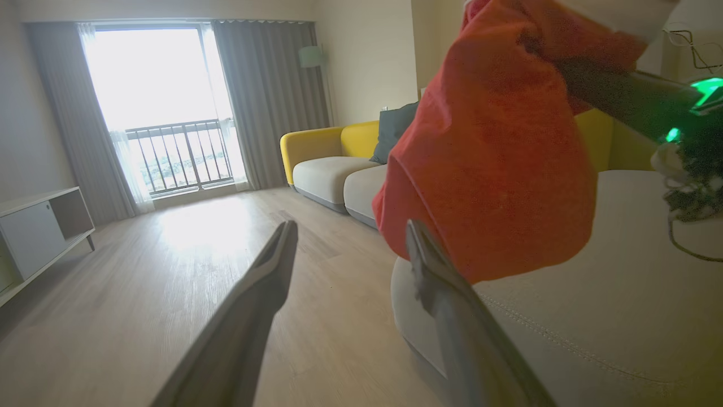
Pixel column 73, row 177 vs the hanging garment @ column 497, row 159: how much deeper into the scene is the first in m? 2.39
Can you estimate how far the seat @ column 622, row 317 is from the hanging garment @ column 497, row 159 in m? 0.40
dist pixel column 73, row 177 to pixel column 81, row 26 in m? 1.39
